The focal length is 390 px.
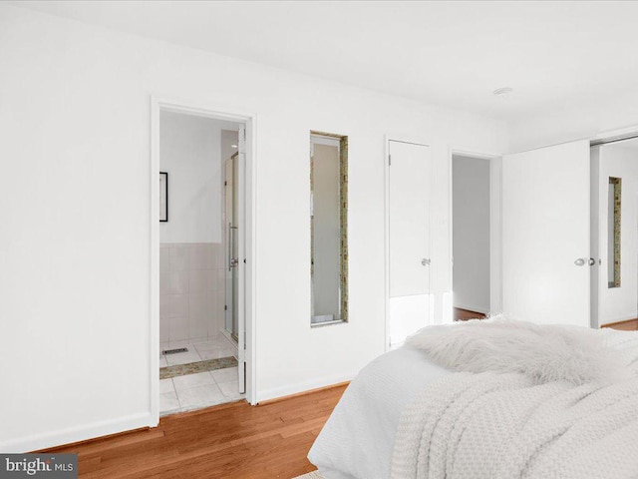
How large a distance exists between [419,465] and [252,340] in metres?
1.90

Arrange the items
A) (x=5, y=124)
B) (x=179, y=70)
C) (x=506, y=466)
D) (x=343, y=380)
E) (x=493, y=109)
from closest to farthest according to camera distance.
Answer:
(x=506, y=466) < (x=5, y=124) < (x=179, y=70) < (x=343, y=380) < (x=493, y=109)

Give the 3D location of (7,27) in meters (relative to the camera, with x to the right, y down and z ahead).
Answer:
(-1.76, -1.19, 2.19)

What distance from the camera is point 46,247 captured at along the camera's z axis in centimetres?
229

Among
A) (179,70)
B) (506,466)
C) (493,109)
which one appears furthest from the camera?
(493,109)

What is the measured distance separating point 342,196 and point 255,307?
1195 millimetres

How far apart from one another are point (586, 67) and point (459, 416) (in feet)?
9.97

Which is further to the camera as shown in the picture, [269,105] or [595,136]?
[595,136]

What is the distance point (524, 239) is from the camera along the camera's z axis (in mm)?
4059

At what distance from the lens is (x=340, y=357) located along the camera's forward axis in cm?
332

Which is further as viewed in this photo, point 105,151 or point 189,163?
point 189,163

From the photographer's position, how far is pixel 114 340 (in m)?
2.47

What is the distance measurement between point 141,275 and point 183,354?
176 cm

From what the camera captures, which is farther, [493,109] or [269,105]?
[493,109]

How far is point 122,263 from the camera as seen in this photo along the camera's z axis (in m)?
2.49

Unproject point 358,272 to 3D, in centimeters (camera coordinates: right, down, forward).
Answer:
(34, 29, 338)

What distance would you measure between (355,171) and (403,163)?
0.54 meters

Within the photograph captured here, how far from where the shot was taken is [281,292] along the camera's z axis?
3.03m

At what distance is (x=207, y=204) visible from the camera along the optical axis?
4.54 meters

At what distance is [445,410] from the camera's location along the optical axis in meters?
1.18

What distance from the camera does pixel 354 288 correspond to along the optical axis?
337cm

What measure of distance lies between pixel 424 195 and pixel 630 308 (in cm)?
211

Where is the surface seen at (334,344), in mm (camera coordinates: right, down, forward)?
(131, 890, 3289)
